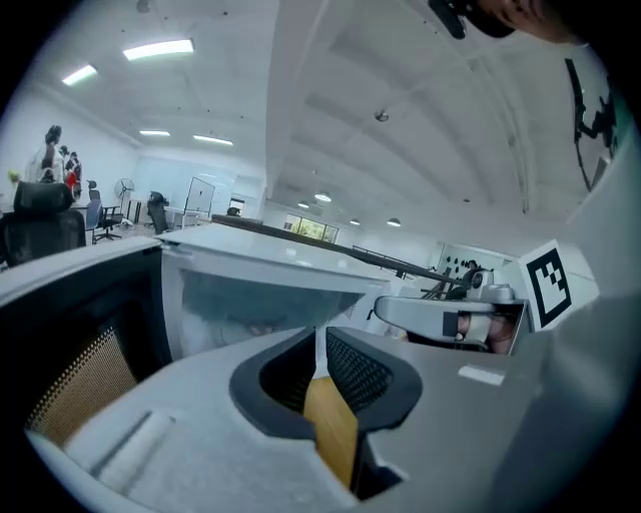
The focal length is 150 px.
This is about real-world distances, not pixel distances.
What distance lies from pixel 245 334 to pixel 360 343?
11.93 inches

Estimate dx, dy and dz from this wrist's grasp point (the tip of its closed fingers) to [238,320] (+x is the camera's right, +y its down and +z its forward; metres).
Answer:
(-0.200, 0.105, 0.202)

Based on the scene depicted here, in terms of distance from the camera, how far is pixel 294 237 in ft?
2.821

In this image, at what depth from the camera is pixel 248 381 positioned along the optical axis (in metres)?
0.046

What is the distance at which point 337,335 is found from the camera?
3.61 inches

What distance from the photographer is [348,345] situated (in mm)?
80

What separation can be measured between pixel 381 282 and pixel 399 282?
3.5 cm

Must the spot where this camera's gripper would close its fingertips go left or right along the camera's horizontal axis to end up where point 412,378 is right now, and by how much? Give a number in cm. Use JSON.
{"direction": "right", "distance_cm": 2.8}

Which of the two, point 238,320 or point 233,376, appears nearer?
point 233,376

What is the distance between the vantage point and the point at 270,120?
1360 mm

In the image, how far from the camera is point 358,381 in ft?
0.231

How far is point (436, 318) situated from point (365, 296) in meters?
0.147

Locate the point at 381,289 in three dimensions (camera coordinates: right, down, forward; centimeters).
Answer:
(10.9, 6.6, 25.9)

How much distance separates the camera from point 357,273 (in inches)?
9.24

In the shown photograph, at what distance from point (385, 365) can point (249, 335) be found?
0.319 meters

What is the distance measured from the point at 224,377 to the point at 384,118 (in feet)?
8.531

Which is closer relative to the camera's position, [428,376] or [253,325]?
[428,376]

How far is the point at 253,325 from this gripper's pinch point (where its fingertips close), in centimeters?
29.0

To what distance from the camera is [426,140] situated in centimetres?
209.1

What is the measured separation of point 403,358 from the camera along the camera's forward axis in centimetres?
5.8

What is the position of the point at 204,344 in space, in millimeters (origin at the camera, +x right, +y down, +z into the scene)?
(-204, 161, 203)

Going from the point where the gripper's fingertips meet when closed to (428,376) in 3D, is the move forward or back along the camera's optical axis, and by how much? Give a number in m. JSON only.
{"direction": "back", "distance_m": 0.068}

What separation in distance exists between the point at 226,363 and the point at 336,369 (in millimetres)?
74

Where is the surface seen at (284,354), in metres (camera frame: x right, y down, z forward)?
(-0.019, 0.054, 0.071)

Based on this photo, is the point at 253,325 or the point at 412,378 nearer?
the point at 412,378
